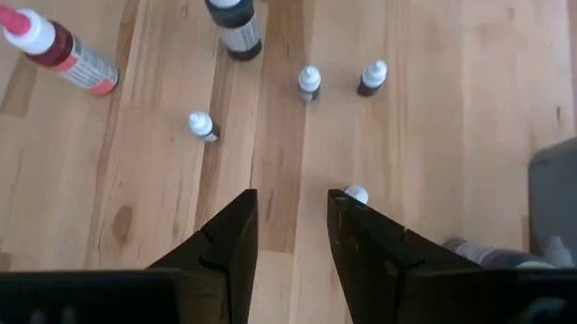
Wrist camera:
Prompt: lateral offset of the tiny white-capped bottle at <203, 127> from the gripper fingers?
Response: left 5.9 cm

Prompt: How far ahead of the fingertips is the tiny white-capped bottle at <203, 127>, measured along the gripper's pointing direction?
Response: ~14.7 cm

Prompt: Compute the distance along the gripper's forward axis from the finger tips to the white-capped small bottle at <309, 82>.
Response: ~15.6 cm

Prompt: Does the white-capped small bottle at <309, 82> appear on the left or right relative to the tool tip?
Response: right

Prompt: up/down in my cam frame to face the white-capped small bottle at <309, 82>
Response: up

